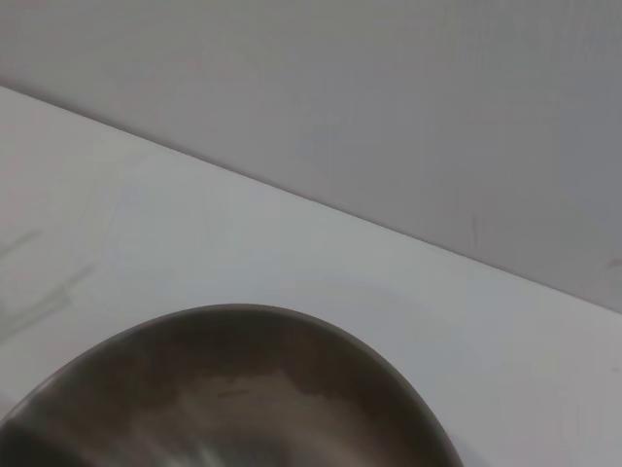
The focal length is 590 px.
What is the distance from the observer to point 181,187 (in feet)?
1.624

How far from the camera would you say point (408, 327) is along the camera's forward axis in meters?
0.370

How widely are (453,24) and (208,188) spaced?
0.831ft

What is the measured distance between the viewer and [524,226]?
0.364 meters

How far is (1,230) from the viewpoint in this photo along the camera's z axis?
46.4 cm

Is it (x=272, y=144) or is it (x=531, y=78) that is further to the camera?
(x=272, y=144)

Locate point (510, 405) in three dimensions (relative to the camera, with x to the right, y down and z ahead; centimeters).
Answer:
(10.6, 9.4, 32.7)

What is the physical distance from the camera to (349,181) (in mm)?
425

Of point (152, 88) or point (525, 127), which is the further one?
point (152, 88)

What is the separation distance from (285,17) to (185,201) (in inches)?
7.09

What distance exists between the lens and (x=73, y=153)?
541mm

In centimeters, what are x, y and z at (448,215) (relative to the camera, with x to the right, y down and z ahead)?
(8.7, -1.3, 39.2)

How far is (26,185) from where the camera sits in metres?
0.506

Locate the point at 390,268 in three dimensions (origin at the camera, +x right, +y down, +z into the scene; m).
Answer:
(0.050, 0.023, 0.408)

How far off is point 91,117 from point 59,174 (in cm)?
8.6

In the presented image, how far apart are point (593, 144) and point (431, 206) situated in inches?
4.43

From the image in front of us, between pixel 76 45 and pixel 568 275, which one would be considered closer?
pixel 568 275

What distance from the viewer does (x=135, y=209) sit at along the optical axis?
47.7cm

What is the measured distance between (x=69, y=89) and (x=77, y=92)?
0.035 feet

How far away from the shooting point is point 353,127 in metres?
0.392

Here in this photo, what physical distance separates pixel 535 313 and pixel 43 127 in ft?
1.558
